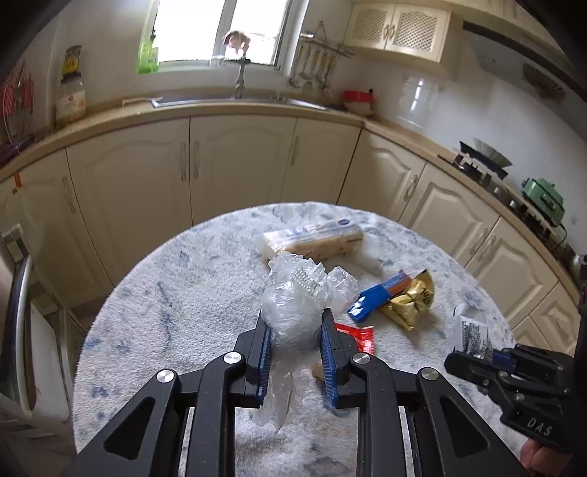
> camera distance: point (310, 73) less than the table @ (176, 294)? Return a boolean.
false
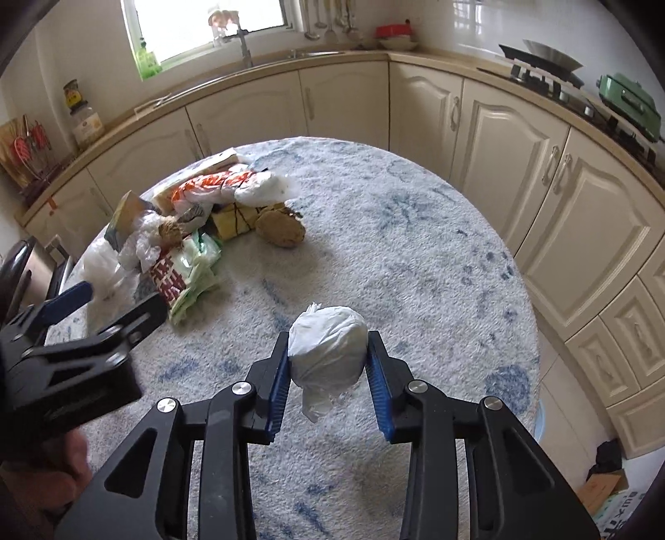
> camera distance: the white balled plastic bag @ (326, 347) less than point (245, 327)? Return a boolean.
true
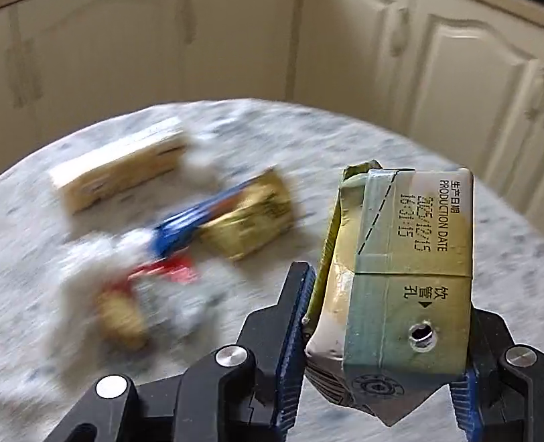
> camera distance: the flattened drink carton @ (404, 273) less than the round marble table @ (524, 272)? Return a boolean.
true
